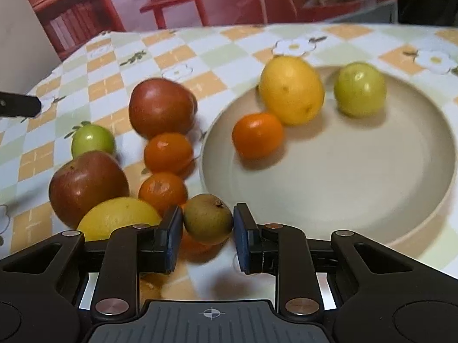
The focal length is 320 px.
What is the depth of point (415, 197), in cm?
18.5
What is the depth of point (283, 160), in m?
0.252
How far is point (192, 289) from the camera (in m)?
0.196
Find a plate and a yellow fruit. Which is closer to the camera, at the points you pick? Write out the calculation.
Plate: pixel (375, 176), depth ≈ 21.2 cm
Yellow fruit: pixel (291, 89), depth ≈ 24.4 cm
Compare the depths: 21.2 < 24.4
Answer: plate
